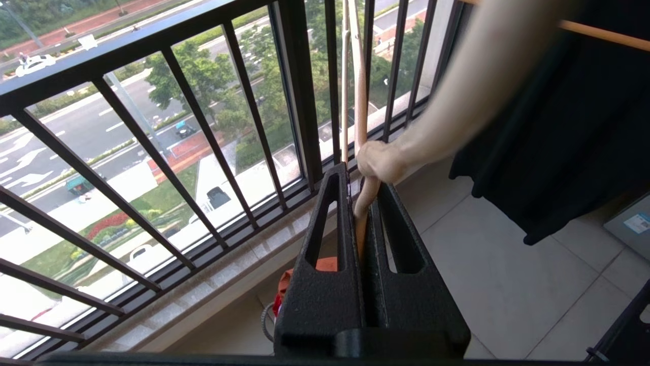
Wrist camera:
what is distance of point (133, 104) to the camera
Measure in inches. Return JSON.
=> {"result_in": 24.5}
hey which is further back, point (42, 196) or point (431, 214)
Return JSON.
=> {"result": "point (431, 214)"}
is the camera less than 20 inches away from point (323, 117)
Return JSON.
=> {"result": false}
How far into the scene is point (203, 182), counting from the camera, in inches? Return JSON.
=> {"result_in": 34.6}
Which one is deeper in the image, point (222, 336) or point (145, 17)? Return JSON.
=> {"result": "point (222, 336)"}
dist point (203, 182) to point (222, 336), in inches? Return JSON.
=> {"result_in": 23.3}
